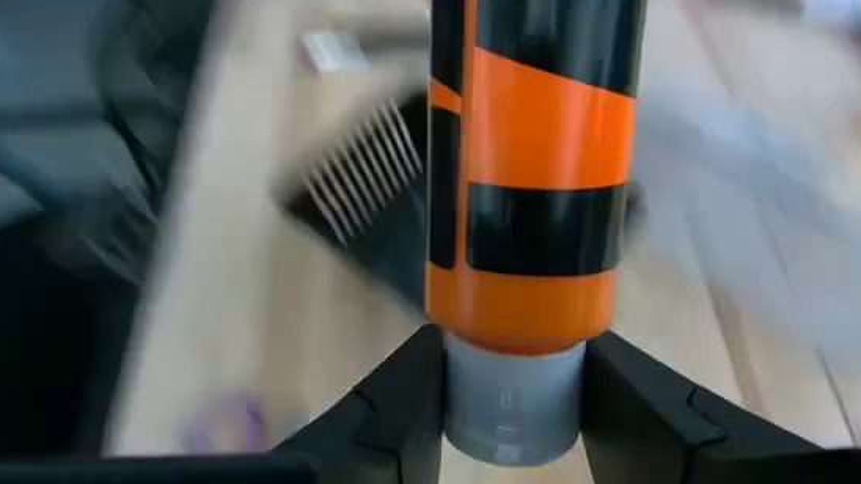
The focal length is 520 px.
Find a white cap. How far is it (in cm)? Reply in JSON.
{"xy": [512, 423], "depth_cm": 8.9}
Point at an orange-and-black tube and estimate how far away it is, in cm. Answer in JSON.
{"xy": [533, 41], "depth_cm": 7.2}
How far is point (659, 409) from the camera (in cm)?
6.8
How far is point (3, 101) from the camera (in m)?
1.628
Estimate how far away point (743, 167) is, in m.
0.316
